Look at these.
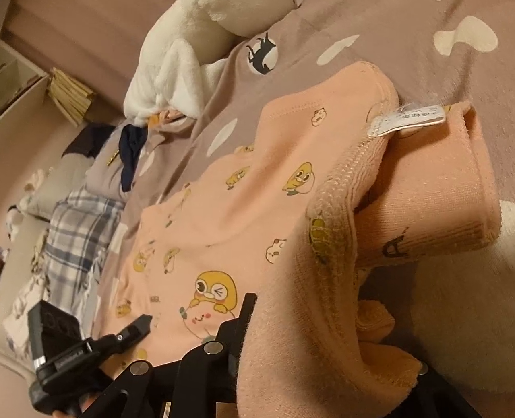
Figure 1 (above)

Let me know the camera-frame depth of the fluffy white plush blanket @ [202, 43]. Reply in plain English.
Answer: Looks like 395 mm.
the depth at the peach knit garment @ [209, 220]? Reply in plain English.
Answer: It's 179 mm away.
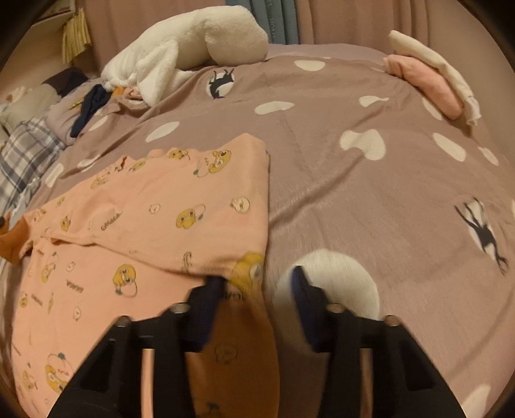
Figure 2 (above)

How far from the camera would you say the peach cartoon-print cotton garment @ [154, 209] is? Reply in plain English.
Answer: Roughly 159 mm from the viewpoint.
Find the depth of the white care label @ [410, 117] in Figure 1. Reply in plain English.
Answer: 63 mm.
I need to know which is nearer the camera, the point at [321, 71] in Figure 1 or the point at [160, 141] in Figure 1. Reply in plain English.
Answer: The point at [321, 71] in Figure 1, it seems.
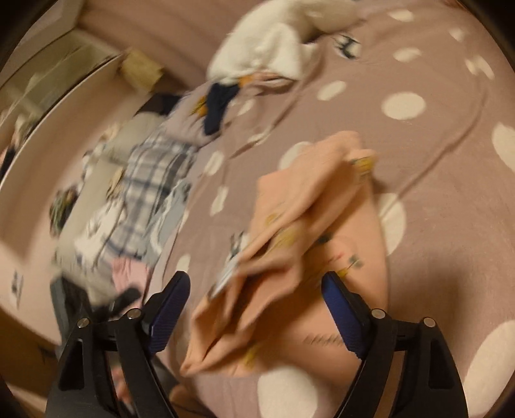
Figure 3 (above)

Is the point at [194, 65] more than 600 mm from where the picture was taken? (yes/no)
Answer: yes
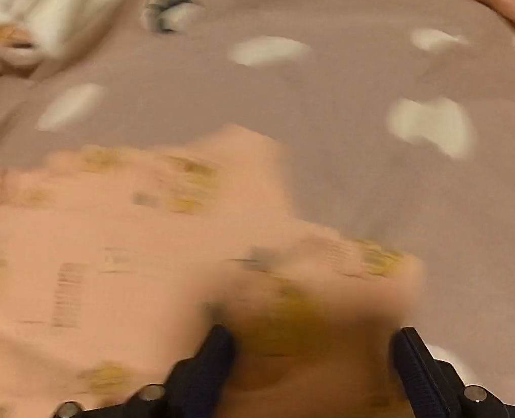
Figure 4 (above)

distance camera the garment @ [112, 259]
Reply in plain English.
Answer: 131 mm.
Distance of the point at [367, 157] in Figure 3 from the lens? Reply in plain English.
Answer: Looks like 141 mm.
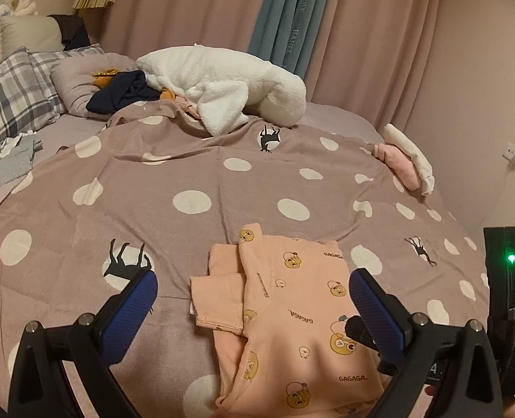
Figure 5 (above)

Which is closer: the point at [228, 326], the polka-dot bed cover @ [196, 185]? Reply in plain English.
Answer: The point at [228, 326] is nearer the lens.
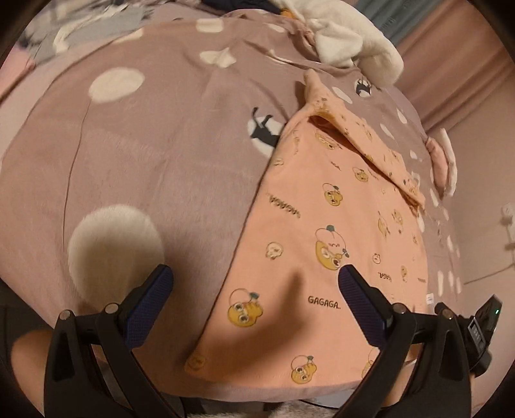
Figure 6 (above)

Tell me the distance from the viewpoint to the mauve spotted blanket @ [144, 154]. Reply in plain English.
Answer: Maybe 124 mm.
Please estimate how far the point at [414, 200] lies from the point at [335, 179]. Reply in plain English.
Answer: My estimate is 258 mm.
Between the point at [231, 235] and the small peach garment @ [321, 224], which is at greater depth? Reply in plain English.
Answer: The small peach garment @ [321, 224] is deeper.
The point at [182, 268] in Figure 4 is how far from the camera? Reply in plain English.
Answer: The point at [182, 268] in Figure 4 sits about 124 mm away.
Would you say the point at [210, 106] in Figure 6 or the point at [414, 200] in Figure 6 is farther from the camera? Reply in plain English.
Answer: The point at [414, 200] in Figure 6 is deeper.
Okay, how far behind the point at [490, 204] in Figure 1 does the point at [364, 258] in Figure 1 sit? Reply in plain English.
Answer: Around 22 mm, I think.
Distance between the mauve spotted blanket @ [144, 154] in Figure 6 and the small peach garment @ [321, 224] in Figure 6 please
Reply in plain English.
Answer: Roughly 155 mm in a straight line.
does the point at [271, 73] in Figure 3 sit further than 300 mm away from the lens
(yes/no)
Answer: yes
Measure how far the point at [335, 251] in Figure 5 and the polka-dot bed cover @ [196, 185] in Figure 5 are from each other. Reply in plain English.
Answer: They're about 271 mm apart.
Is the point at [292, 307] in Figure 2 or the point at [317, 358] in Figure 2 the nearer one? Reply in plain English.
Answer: The point at [317, 358] in Figure 2 is in front.
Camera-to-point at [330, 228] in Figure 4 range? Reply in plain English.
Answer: Looks like 138 mm.
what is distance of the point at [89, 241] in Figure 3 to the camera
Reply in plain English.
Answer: It's 597 mm away.
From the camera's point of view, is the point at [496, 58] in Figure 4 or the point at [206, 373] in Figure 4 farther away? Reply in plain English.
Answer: the point at [496, 58] in Figure 4
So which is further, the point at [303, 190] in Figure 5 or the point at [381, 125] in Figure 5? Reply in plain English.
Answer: The point at [381, 125] in Figure 5 is further.
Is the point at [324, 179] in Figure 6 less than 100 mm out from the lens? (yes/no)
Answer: no
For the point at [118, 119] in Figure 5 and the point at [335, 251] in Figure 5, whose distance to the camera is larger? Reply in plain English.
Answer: The point at [118, 119] in Figure 5, I'd say.
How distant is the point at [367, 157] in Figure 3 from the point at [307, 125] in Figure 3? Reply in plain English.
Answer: Around 208 mm, point to point.
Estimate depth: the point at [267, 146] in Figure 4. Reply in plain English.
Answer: Around 168 mm.
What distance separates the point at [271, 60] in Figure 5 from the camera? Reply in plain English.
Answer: Close to 1150 mm.
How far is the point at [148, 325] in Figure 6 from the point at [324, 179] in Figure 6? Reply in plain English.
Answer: My estimate is 192 mm.
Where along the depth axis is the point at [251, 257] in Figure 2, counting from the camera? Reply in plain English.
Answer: It's roughly 109 mm from the lens.
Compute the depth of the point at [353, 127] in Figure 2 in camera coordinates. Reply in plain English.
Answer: The point at [353, 127] in Figure 2 sits about 221 mm away.
